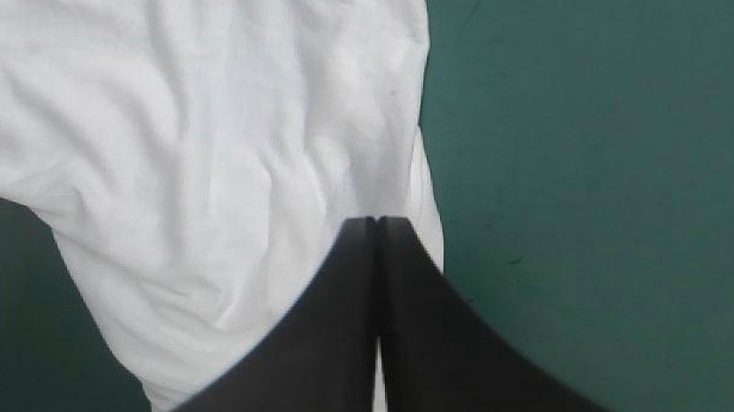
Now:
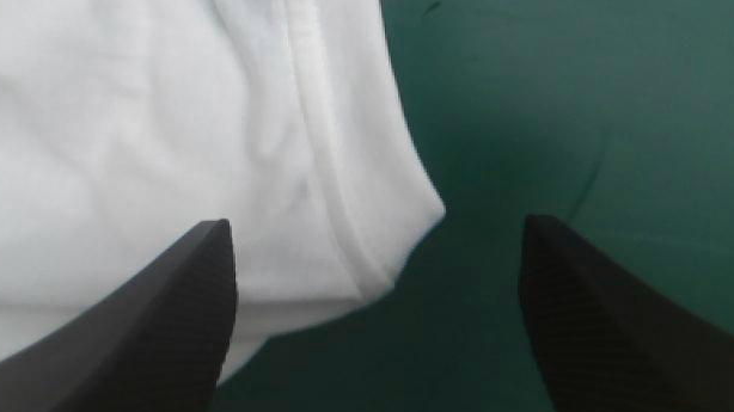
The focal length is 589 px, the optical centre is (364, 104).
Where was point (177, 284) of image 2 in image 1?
on the gripper
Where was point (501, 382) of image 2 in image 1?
out of view
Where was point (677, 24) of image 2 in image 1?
[587, 323]
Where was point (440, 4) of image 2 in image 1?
[472, 297]
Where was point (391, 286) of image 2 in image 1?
out of view
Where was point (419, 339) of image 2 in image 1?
out of view
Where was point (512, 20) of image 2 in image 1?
[507, 310]
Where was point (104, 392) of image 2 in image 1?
on the gripper
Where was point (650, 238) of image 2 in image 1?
out of view
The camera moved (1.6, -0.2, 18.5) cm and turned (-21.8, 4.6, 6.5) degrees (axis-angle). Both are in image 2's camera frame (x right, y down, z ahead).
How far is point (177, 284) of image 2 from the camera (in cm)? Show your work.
Same point in image 1: it moves with the camera, so can't triangulate
Estimated depth ≈ 9.2 cm
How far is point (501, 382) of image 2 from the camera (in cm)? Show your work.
Same point in image 1: out of view, so can't triangulate
Estimated depth ≈ 16.5 cm
